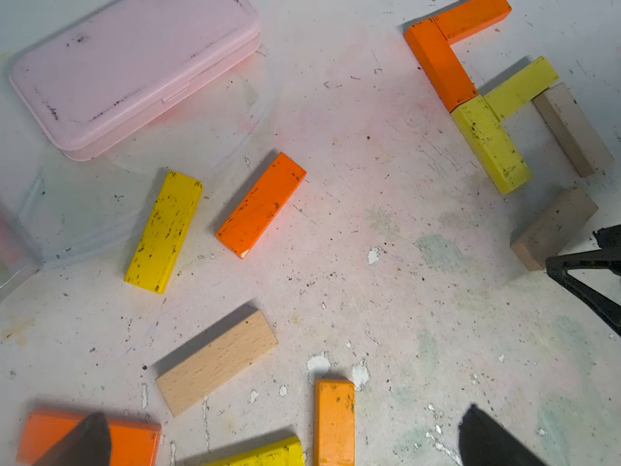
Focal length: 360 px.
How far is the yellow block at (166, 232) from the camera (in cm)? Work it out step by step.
Real size ≈ 3.1 cm
Endpoints: (146, 225), (184, 240)
Apparent size = √((184 − 146)² + (240 − 225)²) = 41 px
Depth = focal length × real size / apparent size = 360 × 3.1 / 41 = 27.2 cm
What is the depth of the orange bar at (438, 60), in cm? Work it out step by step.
Real size ≈ 8.7 cm
Endpoints: (416, 23), (463, 102)
Apparent size = √((463 − 416)² + (102 − 23)²) = 92 px
Depth = focal length × real size / apparent size = 360 × 8.7 / 92 = 34.0 cm
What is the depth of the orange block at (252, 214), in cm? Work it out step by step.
Real size ≈ 8.6 cm
Endpoints: (228, 247), (293, 162)
Apparent size = √((293 − 228)² + (247 − 162)²) = 107 px
Depth = focal length × real size / apparent size = 360 × 8.6 / 107 = 28.9 cm
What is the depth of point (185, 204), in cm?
28.5
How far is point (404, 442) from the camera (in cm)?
28.1
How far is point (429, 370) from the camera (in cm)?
29.5
